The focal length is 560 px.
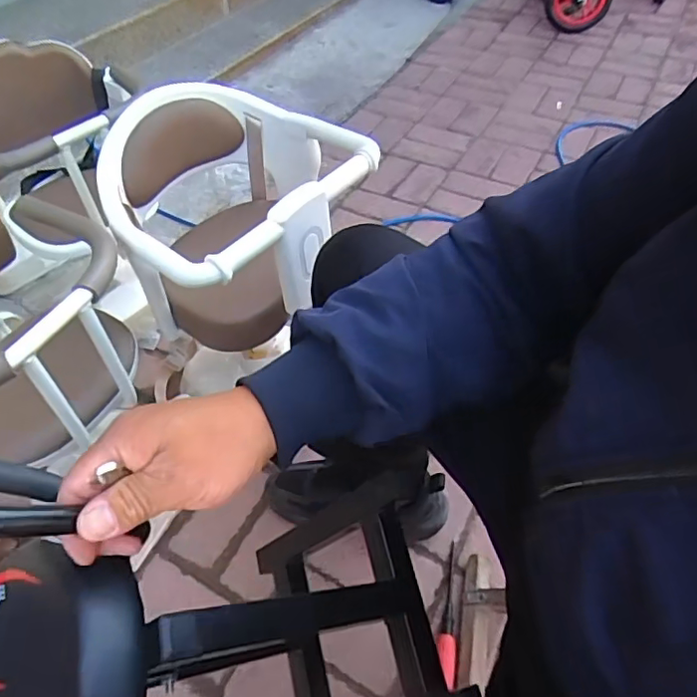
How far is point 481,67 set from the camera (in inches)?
73.68

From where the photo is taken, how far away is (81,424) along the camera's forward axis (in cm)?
64.9

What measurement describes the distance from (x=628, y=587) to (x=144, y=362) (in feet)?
3.230

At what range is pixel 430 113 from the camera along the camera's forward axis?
1713 mm

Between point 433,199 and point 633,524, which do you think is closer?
point 633,524

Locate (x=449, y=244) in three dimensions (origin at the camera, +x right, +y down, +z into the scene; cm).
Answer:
(7.2, -7.6, 40.2)

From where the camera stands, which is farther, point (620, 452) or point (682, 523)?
point (620, 452)

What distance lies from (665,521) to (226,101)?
749 millimetres

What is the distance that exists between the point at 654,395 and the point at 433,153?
1413 millimetres

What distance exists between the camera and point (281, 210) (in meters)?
0.644

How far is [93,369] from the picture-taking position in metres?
0.645

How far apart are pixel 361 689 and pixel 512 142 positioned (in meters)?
1.379

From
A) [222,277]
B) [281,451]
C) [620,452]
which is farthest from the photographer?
[222,277]

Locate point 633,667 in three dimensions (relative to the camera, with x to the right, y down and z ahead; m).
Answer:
(0.118, 0.132, 0.251)

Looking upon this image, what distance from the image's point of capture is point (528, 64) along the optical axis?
1892 mm

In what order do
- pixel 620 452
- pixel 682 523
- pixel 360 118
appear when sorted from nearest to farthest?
pixel 682 523 < pixel 620 452 < pixel 360 118

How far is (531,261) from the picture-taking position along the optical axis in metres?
0.355

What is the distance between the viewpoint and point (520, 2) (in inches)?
84.21

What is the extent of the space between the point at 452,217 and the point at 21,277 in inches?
39.63

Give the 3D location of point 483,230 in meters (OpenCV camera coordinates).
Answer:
(0.093, -0.083, 0.389)

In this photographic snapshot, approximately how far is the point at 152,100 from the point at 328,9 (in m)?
1.800

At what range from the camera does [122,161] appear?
0.719 metres

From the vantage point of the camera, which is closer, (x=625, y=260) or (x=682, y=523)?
(x=682, y=523)
